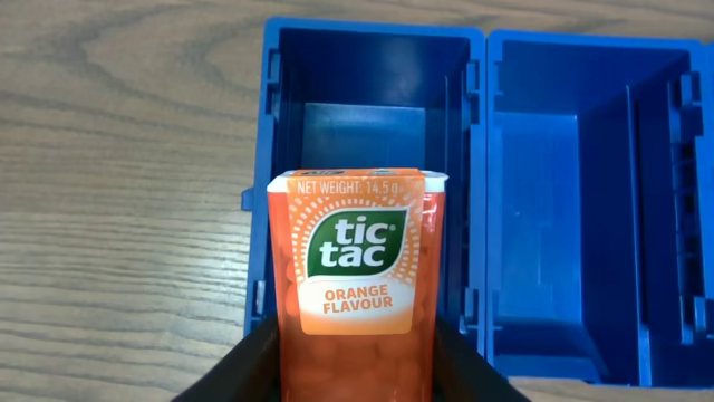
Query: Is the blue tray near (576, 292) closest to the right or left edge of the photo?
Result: Right
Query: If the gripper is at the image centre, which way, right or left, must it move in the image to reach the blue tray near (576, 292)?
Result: Right
